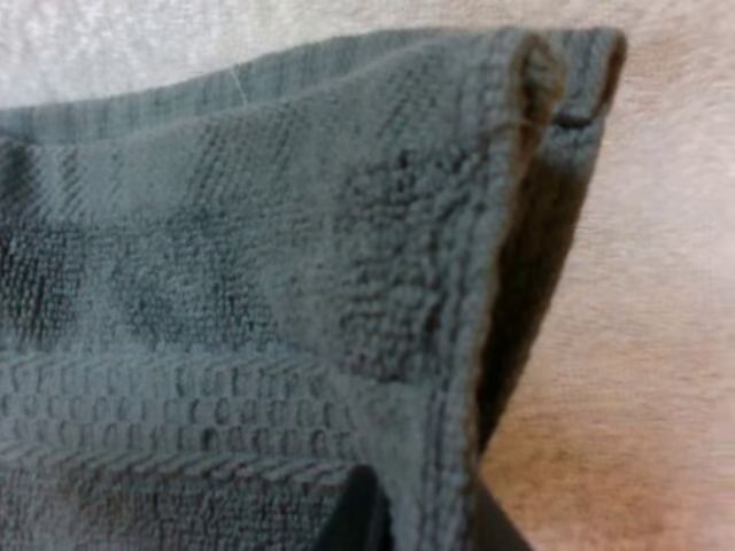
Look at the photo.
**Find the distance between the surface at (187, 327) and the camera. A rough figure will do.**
Close to 0.15 metres.

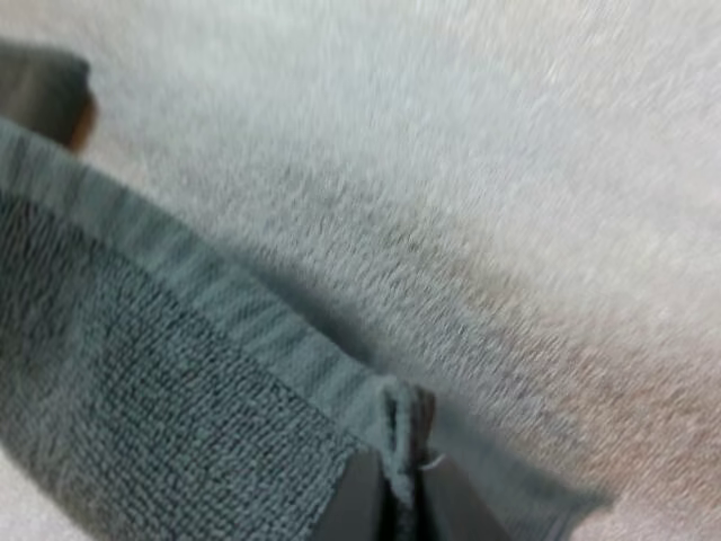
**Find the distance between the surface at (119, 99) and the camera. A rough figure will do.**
Close to 0.46 metres.

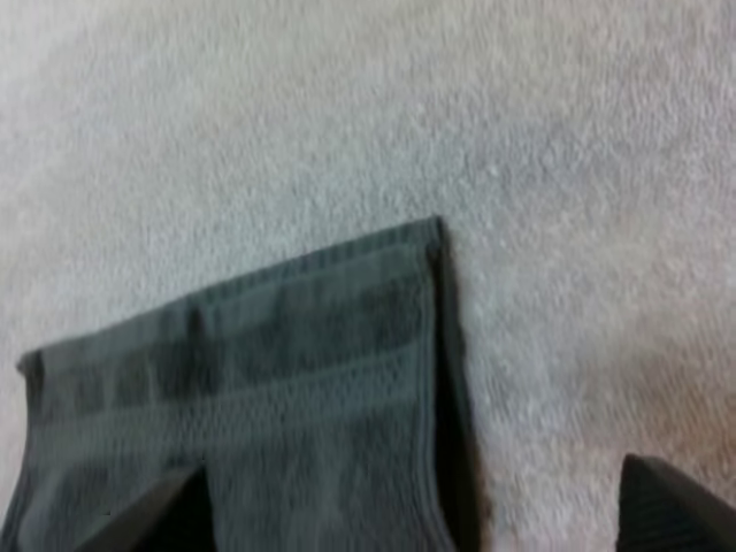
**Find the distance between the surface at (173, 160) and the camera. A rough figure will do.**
Close to 0.40 metres.

